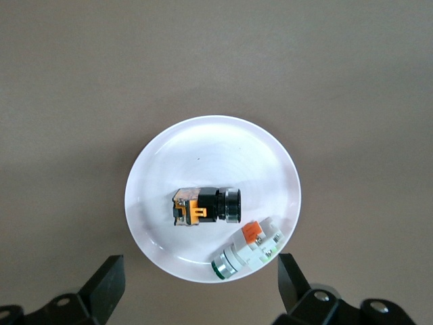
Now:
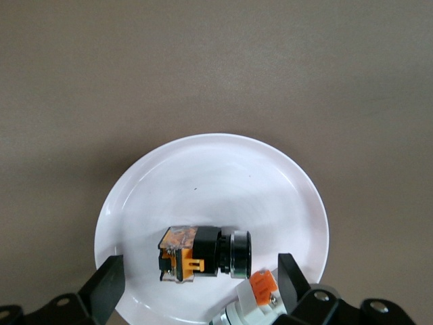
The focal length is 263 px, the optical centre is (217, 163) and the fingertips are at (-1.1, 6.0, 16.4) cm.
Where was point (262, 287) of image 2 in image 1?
[251, 232]
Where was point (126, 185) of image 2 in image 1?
[146, 157]
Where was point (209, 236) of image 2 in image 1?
[210, 192]
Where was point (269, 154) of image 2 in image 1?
[255, 131]
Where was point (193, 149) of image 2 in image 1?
[196, 128]
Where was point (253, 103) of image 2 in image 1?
[241, 92]
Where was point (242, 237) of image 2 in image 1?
[234, 193]
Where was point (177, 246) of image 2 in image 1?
[186, 199]
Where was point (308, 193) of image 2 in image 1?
[285, 162]
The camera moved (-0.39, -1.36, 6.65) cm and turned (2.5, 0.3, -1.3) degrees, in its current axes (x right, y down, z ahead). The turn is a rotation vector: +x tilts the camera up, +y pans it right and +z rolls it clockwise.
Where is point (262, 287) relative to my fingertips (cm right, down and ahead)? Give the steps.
In image 1: (251, 232)
Lens distortion: small
With the camera's turn undone = (251, 232) rotated by (-2.5, -0.3, 1.3) degrees = (248, 245)
Disparity in y = 245 - 287 = -42 px
Pixels from centre = 245 - 163 = 82 px
Depth = (focal length * move down - pixels from centre * move ahead) / disparity = (263 * (-1.36) - 82 * 6.65) / (-42) = (-357.68 - 545.3) / (-42) = -902.98 / (-42) = 21.5 cm
Right of the camera = (x - centre x) * depth / focal length = (262 - 217) * 21.5 / 263 = 3.7 cm
Down from the camera = (y - centre y) * depth / focal length = (287 - 163) * 21.5 / 263 = 10.1 cm
Offset = (right, down, depth) - fingertips = (3.7, 10.1, 21.5) - (-1.1, 6.0, 16.4) = (4.8, 4.1, 5.1) cm
Between the fingers? no
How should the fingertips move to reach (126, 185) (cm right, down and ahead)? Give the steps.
In image 1: (146, 157)
Lens distortion: small
With the camera's turn undone = (146, 157) rotated by (-2.5, -0.3, 1.3) degrees = (145, 167)
Disparity in x = 145 - 126 = 19 px
Pixels from centre = 145 - 217 = -72 px
Depth = (focal length * move right - pixels from centre * move ahead) / disparity = (263 * (-0.39) - (-72) * 6.65) / 19 = (-102.57 - (-478.8)) / 19 = 376.23 / 19 = 19.8 cm
Right of the camera = (x - centre x) * depth / focal length = (126 - 217) * 19.8 / 263 = -6.9 cm
Down from the camera = (y - centre y) * depth / focal length = (185 - 163) * 19.8 / 263 = 1.7 cm
Offset = (right, down, depth) - fingertips = (-6.9, 1.7, 19.8) - (-1.1, 6.0, 16.4) = (-5.8, -4.3, 3.4) cm
Between the fingers? no
